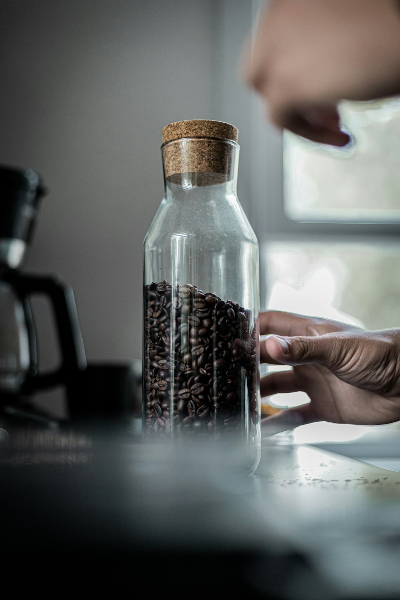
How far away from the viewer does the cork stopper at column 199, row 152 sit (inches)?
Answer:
26.3 inches
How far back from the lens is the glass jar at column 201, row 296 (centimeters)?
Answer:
65.5 centimeters
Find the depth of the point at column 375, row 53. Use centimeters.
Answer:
53.8 centimeters
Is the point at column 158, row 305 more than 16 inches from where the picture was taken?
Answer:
yes
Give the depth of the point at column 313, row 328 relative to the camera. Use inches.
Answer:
35.7 inches
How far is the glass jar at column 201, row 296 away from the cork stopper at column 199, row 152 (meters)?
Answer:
0.118 meters
